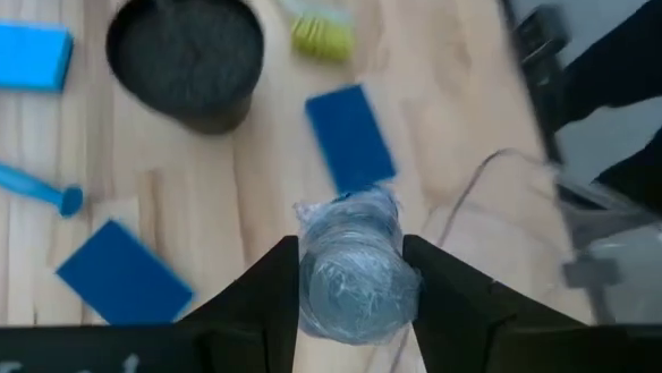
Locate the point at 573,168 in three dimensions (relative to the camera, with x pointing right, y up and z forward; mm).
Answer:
(268, 20, 411)

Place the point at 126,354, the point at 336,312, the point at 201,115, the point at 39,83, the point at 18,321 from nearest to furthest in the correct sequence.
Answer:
the point at 126,354 < the point at 336,312 < the point at 201,115 < the point at 18,321 < the point at 39,83

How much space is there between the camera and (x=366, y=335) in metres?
0.09

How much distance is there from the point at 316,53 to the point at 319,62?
0.01m

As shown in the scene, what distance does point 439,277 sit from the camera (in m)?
0.08

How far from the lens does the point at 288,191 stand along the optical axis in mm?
364

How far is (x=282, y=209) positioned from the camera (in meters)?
0.36

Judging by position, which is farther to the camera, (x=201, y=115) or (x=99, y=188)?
(x=99, y=188)

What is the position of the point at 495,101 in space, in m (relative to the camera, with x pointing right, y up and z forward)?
(0.186, 0.096, 0.419)

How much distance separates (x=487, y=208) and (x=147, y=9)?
36.7cm

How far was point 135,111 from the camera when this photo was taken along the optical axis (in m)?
0.36

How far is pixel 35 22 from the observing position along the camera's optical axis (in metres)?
0.37

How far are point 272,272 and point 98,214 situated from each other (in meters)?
0.33

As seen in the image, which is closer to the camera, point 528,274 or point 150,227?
point 150,227

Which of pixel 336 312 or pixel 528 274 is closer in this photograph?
pixel 336 312

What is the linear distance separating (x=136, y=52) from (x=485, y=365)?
32.2cm

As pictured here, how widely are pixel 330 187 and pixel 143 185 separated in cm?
18.1

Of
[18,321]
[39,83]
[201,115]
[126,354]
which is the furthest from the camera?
[39,83]

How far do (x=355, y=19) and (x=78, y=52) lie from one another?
29.7 cm

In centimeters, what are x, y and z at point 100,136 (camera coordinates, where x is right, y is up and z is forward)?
(-22.7, 4.9, 35.3)

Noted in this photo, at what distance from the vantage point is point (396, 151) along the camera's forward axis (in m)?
0.39

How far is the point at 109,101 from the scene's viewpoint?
0.36 m

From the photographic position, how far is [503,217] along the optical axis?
0.39m
